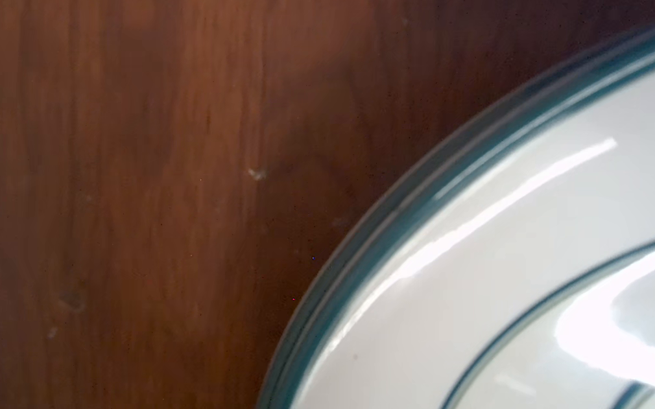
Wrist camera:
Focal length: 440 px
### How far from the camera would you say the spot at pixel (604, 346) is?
approximately 9.7 cm

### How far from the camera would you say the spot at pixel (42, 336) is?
approximately 8.1 cm

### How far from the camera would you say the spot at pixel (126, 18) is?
approximately 7.7 cm

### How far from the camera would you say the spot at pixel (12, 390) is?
approximately 8.0 cm

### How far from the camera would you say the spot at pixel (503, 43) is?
approximately 10.1 cm

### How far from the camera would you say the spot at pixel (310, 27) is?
approximately 8.8 cm

